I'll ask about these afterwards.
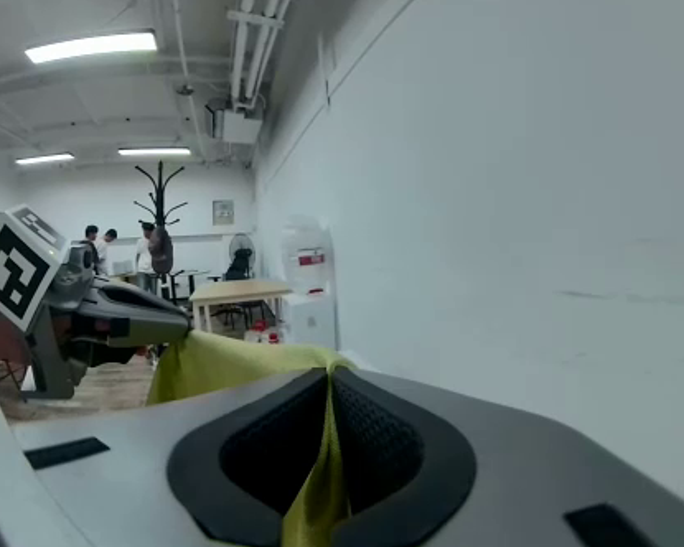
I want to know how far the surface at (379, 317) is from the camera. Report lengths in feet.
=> 3.7
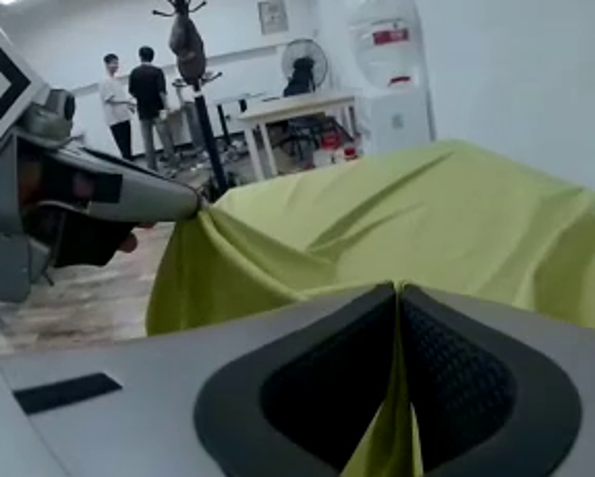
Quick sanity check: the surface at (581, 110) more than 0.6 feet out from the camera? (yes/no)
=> Yes.
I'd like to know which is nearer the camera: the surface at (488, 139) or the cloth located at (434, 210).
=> cloth located at (434, 210)
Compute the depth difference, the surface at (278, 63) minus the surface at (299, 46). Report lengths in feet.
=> 2.7
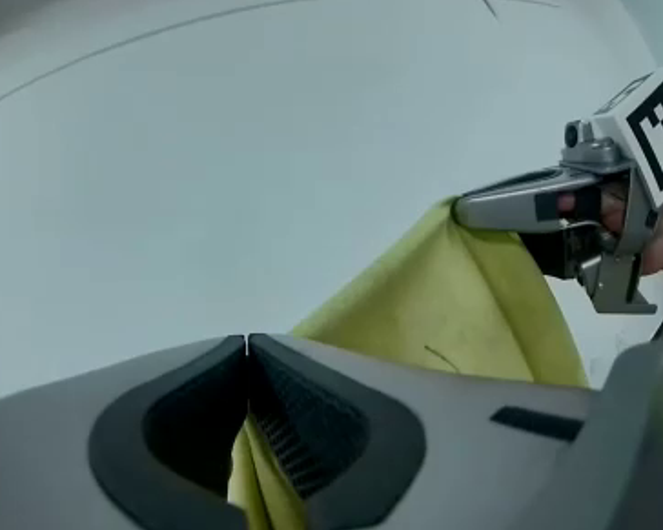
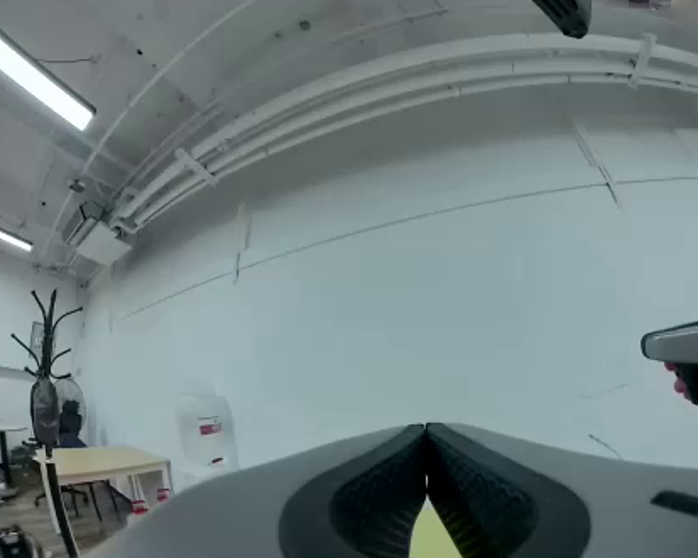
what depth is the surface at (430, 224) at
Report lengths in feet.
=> 4.5
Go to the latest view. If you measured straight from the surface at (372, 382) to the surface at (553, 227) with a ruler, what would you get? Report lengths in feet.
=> 4.1
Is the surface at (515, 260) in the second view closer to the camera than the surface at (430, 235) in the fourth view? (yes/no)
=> Yes.
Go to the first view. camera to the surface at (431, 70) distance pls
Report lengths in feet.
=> 2.2
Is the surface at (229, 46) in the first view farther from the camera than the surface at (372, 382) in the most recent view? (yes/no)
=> Yes.
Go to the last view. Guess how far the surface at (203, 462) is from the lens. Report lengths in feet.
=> 4.2
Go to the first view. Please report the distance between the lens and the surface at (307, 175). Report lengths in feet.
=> 6.1
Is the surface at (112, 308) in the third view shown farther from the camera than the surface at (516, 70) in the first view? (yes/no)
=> Yes.
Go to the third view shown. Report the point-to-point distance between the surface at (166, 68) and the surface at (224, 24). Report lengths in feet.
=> 0.9
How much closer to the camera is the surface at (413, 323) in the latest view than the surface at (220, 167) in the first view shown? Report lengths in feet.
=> 11.1
